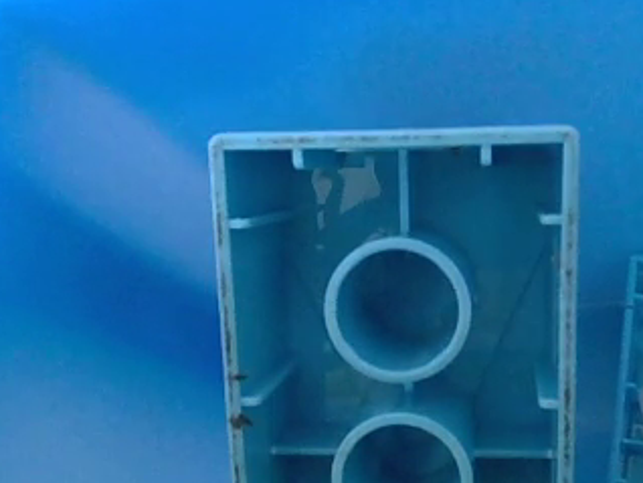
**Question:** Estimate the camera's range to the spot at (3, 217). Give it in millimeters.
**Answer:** 89 millimeters

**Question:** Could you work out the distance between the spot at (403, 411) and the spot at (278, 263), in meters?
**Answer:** 0.021 meters

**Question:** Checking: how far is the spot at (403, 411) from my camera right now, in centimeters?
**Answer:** 7.8 centimeters

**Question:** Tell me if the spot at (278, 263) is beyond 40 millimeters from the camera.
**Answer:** yes

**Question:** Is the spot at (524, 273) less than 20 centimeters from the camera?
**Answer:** yes

